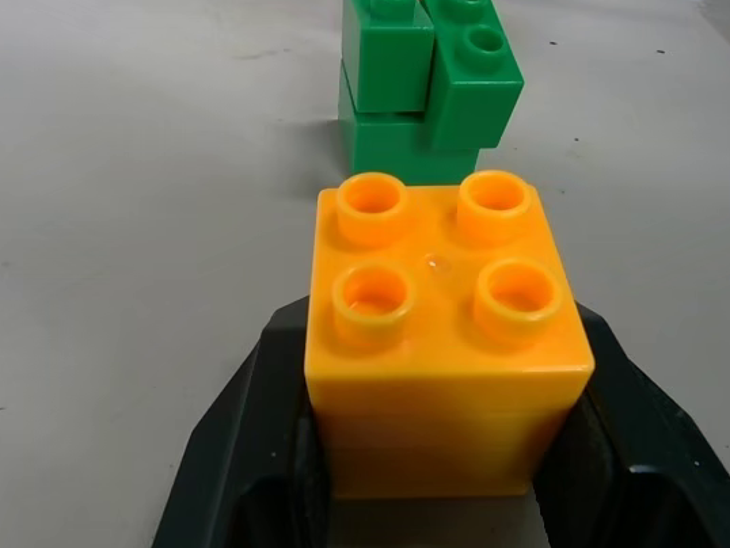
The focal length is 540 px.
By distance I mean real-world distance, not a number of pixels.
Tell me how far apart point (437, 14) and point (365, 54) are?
0.069 ft

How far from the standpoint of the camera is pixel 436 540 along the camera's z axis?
76 mm

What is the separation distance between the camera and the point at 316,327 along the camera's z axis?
6.6 centimetres

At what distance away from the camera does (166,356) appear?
0.333 feet

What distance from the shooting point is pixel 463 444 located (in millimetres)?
73

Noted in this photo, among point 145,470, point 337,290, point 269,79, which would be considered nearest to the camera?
point 337,290

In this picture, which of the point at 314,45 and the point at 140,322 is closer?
the point at 140,322

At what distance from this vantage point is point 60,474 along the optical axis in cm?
8.6

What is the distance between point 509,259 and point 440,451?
0.094 feet

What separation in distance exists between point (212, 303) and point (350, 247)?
47mm

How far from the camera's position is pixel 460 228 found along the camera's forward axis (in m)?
0.08

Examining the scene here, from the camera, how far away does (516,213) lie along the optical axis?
7.3 centimetres

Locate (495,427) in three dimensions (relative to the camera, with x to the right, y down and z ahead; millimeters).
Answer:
(17, 20, 70)

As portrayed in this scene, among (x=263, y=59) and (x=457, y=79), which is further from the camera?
(x=263, y=59)

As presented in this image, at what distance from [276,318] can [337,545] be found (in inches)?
1.39

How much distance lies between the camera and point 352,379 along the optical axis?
62 mm

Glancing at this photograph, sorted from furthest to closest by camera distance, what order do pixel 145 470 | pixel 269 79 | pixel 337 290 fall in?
pixel 269 79, pixel 145 470, pixel 337 290

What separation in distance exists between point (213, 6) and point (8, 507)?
0.605 feet

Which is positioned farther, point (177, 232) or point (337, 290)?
point (177, 232)

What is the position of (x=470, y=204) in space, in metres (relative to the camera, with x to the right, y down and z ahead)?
(0.015, -0.010, 0.074)

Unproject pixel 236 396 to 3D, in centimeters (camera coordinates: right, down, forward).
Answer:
(-1.7, 1.7, 7.2)

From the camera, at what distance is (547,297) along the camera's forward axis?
2.51 inches

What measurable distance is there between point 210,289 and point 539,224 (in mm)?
69
